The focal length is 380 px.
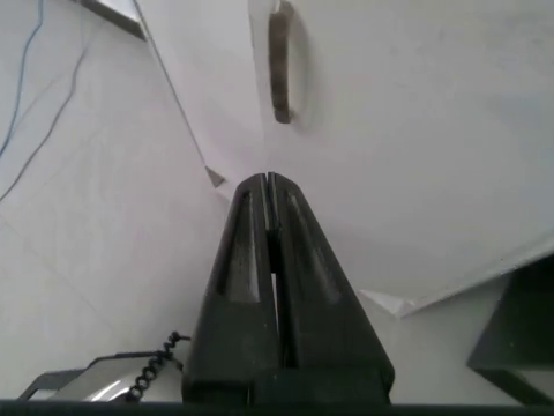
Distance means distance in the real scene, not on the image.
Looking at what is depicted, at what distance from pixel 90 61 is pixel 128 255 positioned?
0.670 meters

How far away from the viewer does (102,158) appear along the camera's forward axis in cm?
102.0

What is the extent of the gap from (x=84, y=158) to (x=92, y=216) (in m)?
0.185

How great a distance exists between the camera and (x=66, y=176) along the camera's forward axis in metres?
1.020

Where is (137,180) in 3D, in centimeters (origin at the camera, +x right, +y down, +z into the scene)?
(-37.3, -7.3, 97.5)

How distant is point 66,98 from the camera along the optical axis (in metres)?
1.125

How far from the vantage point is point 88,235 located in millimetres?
953

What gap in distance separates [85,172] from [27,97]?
1.339 feet

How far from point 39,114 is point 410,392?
1258 mm

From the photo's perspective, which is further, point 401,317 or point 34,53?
point 34,53

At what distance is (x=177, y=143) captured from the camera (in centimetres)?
100.0

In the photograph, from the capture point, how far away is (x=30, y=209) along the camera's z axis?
39.58 inches

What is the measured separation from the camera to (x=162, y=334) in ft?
2.791

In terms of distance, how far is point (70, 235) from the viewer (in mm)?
961

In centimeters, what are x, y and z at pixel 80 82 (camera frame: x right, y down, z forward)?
(-62.5, -39.8, 113.4)

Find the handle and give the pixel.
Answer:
(279,64)
